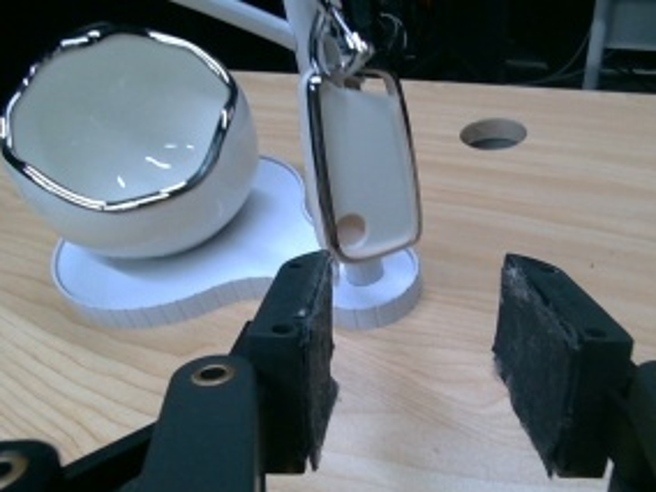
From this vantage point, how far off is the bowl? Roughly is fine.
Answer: 318 millimetres.
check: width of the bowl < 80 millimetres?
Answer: no
